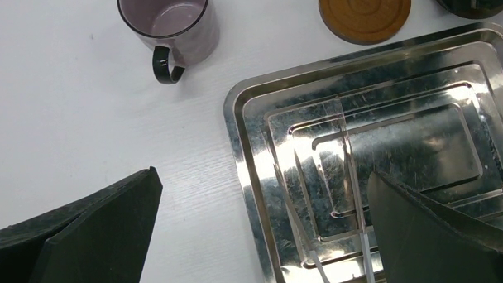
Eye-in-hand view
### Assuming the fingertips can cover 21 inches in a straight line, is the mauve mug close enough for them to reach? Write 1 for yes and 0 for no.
1

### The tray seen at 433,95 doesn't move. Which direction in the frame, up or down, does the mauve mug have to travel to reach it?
down

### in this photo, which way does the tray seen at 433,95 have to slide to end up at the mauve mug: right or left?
left

